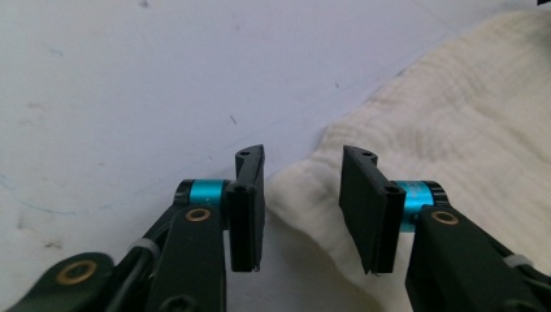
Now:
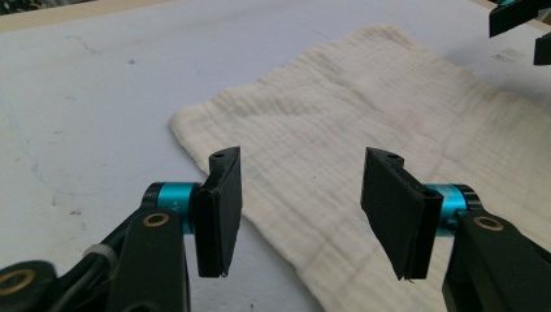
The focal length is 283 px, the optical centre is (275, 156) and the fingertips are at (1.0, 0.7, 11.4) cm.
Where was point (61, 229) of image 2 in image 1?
[30, 272]
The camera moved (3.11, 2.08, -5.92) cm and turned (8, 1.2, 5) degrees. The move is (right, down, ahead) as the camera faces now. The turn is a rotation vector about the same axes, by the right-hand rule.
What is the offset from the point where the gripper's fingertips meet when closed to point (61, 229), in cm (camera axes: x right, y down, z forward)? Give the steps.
Same point in image 1: (30, 272)
Lens distortion: small
With the camera's turn undone = (30, 272) rotated by (-8, -1.2, -5) degrees = (14, 348)
Shift in y = 348 - 229 = 119 px
Pixels from centre = 348 - 156 = 192 px
Depth = (focal length · move down - pixels from centre · move ahead) / shift = (283 · 2.08 - 192 · (-5.92)) / 119 = (588.64 - (-1136.64)) / 119 = 1725.28 / 119 = 14.5 cm
Right of the camera = (x - centre x) · depth / focal length = (61 - 275) · 14.5 / 283 = -11.0 cm
Down from the camera = (y - centre y) · depth / focal length = (229 - 156) · 14.5 / 283 = 3.7 cm
Offset = (right, down, depth) - fingertips = (-11.0, 3.7, 14.5) - (1.0, 0.7, 11.4) = (-12.0, 3.0, 3.1) cm
Is that point where the fingertips would close? no
